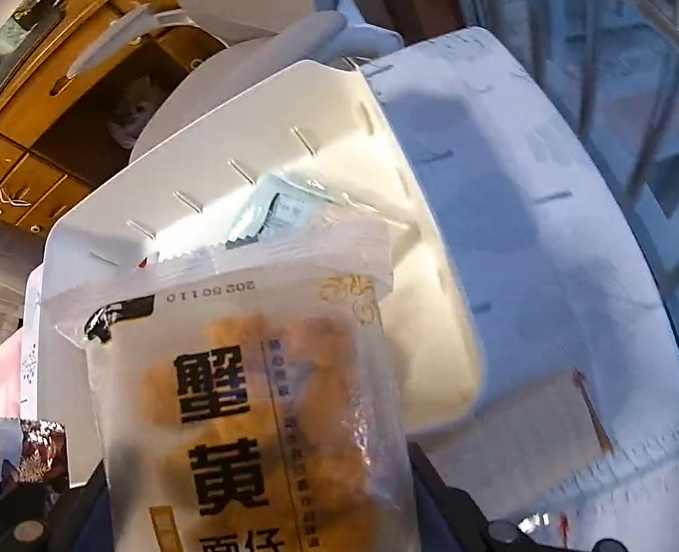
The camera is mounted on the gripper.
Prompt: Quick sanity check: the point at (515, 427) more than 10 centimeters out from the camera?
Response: Yes.

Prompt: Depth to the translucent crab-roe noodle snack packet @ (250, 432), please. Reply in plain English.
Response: The range from the camera to the translucent crab-roe noodle snack packet @ (250, 432) is 8.0 centimeters.

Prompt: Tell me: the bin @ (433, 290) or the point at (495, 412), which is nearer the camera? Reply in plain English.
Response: Out of the bin @ (433, 290) and the point at (495, 412), closest to the camera is the point at (495, 412).

